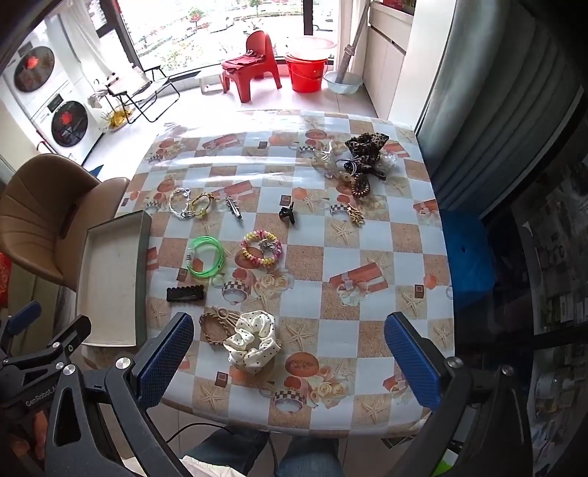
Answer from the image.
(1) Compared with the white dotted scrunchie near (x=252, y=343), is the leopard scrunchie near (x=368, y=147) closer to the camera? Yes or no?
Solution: No.
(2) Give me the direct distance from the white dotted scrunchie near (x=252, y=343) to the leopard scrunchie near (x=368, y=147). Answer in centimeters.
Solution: 45.5cm.
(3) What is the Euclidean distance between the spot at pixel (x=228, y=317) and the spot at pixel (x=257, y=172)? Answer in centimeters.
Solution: 31.2cm.
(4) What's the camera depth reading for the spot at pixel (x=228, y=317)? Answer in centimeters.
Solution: 36.2cm.
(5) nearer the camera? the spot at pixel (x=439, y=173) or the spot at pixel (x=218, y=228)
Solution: The spot at pixel (x=218, y=228).
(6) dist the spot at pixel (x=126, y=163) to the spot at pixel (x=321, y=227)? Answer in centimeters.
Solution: 179.5cm.
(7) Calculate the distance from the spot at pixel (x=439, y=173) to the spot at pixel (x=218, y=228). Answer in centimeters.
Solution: 61.0cm.
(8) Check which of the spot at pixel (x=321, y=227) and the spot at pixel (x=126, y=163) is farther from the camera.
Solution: The spot at pixel (x=126, y=163).
